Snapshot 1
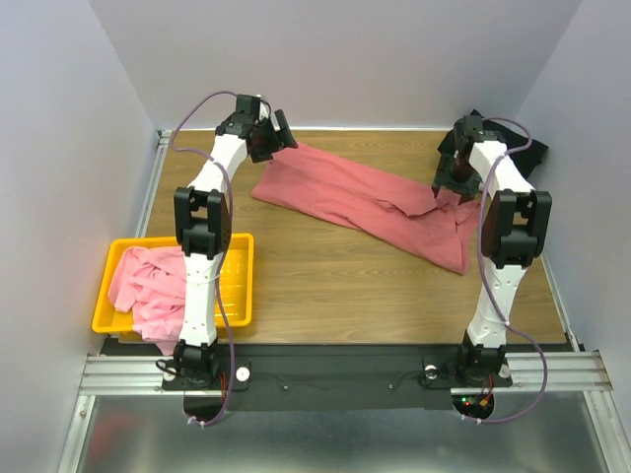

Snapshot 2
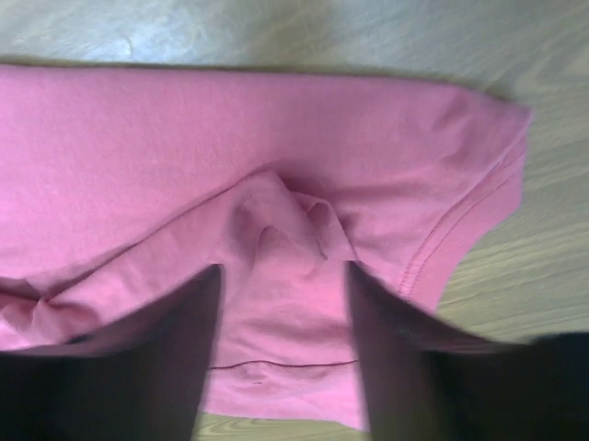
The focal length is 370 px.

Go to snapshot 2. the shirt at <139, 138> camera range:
0.171 metres
